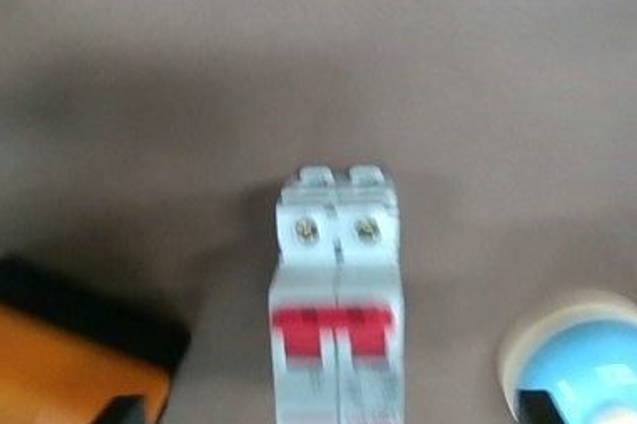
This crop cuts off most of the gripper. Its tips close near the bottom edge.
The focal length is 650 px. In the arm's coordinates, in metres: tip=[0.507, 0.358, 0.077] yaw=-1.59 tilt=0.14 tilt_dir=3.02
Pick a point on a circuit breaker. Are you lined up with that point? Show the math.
Circuit breaker: pixel (338, 307)
Going straight down, the gripper lands at: (335, 378)
Offset right in the image ≈ 0.001 m
Offset up in the image ≈ 0.021 m
Image right, in the arm's axes = (cos(yaw), sin(yaw)) = (cos(-1.59), sin(-1.59)) = (-0.019, -1.000)
Image up, in the arm's axes = (-sin(yaw), cos(yaw)) = (1.000, -0.019)
Move = offset right · image right + offset up · image up = 0.001 · (-0.019, -1.000) + 0.021 · (1.000, -0.019) = (0.021, -0.001) m
Goal = tip + move = (0.507, 0.358) + (0.021, -0.001) = (0.528, 0.357) m
Distance to move = √(0.021² + (-0.001)²) = 0.021 m
Lined up (within 0.02 m)? 0.021 ≥ 0.02, so no
